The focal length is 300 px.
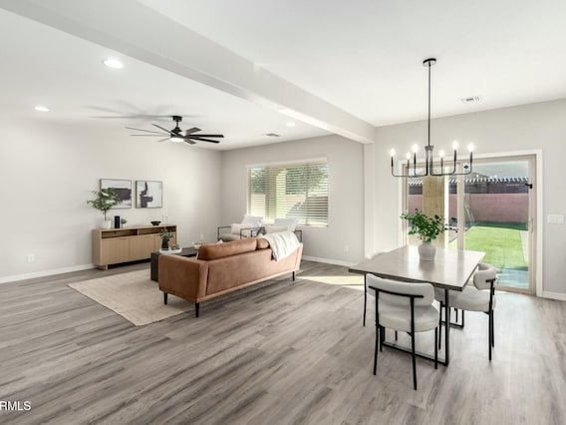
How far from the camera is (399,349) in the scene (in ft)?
9.29

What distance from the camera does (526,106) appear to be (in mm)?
4449

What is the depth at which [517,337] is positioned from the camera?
3.13 m

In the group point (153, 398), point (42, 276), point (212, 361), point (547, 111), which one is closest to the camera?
point (153, 398)

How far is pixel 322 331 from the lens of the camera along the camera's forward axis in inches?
129

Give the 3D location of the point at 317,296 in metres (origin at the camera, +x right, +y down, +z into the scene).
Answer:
(0.50, 1.23, 4.44)

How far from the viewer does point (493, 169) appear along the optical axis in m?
4.80

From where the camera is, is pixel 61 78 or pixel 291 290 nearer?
pixel 61 78

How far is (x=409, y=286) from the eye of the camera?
225 centimetres

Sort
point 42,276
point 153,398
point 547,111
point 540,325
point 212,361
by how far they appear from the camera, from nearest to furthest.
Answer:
point 153,398
point 212,361
point 540,325
point 547,111
point 42,276

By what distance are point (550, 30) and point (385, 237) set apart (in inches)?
149

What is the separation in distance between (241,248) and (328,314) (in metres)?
1.41

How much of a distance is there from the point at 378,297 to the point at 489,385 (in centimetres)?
103

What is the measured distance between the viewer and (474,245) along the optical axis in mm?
5011

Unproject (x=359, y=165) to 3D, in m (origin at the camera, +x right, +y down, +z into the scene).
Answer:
(1.54, -0.96, 6.18)

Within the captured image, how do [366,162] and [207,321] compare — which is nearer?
[207,321]

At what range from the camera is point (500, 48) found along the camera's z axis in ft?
9.43

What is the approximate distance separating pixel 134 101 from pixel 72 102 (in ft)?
3.01

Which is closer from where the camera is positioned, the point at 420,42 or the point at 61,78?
the point at 420,42

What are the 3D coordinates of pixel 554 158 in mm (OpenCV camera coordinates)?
(3768, -754, 4273)

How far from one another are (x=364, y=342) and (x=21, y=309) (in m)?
4.24

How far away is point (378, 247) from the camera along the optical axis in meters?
5.88

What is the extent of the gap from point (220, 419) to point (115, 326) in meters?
2.02
